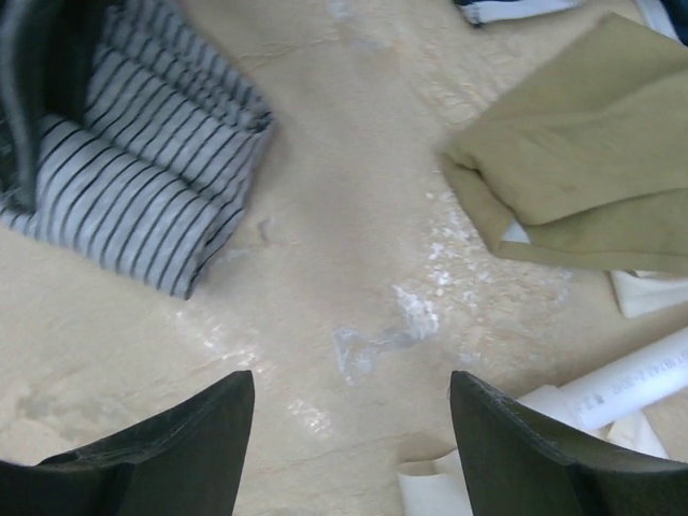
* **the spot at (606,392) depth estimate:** 8.8 inches
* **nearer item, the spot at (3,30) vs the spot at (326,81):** the spot at (3,30)
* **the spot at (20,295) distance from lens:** 9.3 inches
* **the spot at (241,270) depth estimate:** 9.4 inches
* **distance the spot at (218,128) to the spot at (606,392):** 8.7 inches
